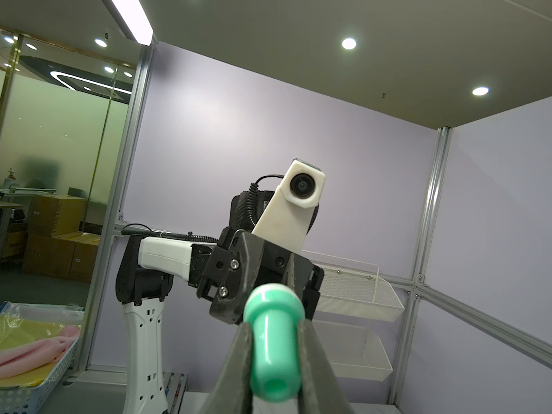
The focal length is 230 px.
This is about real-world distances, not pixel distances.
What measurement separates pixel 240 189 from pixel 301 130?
0.876 ft

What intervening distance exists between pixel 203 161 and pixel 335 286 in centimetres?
56.6

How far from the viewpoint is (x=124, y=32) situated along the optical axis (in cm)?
51.2

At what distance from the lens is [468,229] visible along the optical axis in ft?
2.32

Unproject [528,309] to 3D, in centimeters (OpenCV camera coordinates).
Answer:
(58.0, 22.0, 54.3)

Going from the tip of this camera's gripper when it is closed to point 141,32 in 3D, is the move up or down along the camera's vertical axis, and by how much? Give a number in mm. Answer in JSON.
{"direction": "up", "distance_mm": 433}

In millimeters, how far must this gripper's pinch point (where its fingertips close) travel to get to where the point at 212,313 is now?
99

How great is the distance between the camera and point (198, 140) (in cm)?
70.4

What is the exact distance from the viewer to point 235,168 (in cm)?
73.0

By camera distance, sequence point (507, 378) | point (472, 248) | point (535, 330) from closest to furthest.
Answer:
point (535, 330), point (507, 378), point (472, 248)

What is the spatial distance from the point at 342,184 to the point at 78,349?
916 millimetres

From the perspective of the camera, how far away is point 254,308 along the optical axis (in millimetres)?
89

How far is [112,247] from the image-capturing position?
26.25 inches

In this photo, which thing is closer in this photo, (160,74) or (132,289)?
(132,289)

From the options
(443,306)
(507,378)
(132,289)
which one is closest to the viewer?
(132,289)

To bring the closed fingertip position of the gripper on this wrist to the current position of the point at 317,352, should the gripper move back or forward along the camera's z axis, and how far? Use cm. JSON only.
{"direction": "back", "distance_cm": 2.6}

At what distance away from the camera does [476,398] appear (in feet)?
2.02

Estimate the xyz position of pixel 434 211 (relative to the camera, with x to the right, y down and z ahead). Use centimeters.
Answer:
(56.2, 1.5, 82.8)

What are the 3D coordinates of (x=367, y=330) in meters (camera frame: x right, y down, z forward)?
(0.313, 0.390, 0.800)

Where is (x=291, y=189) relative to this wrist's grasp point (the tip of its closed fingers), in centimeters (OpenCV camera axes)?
(1.5, -6.4, 11.5)

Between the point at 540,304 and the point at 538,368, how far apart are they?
12.7 cm

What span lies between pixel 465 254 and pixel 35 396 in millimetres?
1136

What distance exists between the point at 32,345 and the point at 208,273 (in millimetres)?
786

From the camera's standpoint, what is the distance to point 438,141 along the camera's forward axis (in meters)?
0.84

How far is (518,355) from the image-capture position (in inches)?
21.64

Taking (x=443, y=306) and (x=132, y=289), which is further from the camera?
(x=443, y=306)
